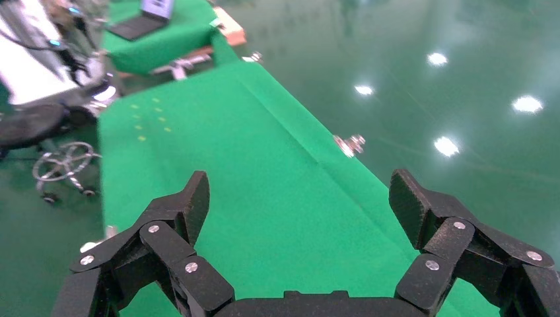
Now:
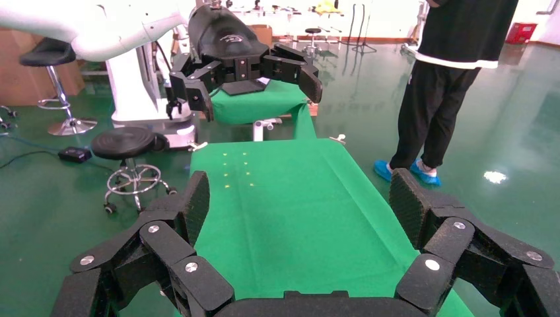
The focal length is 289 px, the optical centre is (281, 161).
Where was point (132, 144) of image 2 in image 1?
[41, 125]
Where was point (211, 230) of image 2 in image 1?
[133, 186]
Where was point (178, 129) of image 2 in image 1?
[95, 94]
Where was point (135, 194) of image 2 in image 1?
[70, 176]
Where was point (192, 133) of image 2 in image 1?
[114, 95]
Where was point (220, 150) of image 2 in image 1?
[129, 103]
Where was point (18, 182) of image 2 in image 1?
out of view
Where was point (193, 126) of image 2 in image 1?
[112, 87]
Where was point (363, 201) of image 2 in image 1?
[282, 113]
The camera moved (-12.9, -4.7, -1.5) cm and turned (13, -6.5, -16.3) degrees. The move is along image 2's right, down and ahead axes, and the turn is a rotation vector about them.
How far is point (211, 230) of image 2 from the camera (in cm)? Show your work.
In image 1: (133, 186)
Lens distortion: small
With the camera's turn undone = (133, 186) rotated by (-13, 6.5, 16.3) degrees = (158, 213)
Disparity in x = 158 − 211 = -53 px
Pixels from centre = 158 − 281 = -123 px
Depth = (focal length × move right − pixels from centre × move ahead) / disparity = (289 × (-12.9) − (-123) × (-1.5)) / (-53) = (-3728.1 − 184.5) / (-53) = -3912.6 / (-53) = 73.8 cm
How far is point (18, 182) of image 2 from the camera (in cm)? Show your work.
In image 1: out of view, so can't triangulate
Depth by eye ≈ 173.8 cm
